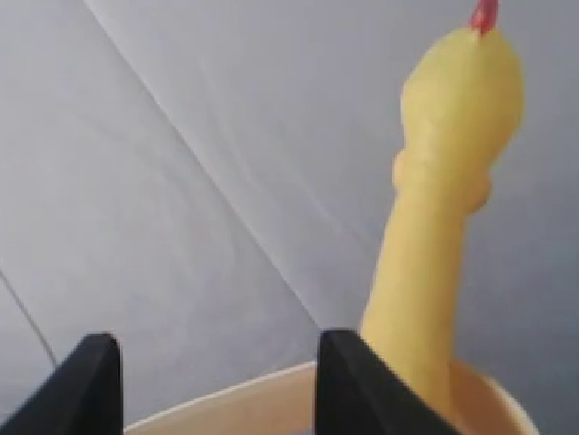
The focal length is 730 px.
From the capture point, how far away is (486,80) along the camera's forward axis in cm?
22.2

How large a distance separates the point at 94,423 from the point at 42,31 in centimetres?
31.1

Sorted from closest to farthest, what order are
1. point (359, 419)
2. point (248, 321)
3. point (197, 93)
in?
point (359, 419) < point (197, 93) < point (248, 321)

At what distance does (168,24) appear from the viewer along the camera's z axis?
0.356m

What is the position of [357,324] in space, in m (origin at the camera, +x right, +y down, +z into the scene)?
(0.043, 0.069, 0.477)

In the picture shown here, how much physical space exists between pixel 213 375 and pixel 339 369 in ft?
1.431

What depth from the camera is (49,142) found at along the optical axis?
408 mm

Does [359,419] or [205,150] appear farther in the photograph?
[205,150]

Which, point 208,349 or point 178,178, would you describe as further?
point 208,349

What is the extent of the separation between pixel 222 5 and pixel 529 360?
0.301 m

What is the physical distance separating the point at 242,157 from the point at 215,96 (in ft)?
0.135

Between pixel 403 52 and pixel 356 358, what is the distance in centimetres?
27.5

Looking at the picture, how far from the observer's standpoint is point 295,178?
1.354 feet

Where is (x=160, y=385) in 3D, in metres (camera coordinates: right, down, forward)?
(-0.095, 0.124, 0.538)

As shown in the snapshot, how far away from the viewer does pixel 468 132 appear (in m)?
0.220

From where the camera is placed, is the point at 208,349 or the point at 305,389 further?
the point at 208,349

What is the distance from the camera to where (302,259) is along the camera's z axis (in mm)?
449

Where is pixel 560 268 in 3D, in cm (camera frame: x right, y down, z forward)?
(15.4, 2.9, 43.9)

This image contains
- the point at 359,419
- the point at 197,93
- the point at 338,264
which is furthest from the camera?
the point at 338,264

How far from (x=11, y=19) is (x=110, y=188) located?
11.4 cm

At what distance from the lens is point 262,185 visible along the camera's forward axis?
0.418m

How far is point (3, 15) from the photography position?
1.173ft

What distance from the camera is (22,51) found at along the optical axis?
37.0 centimetres
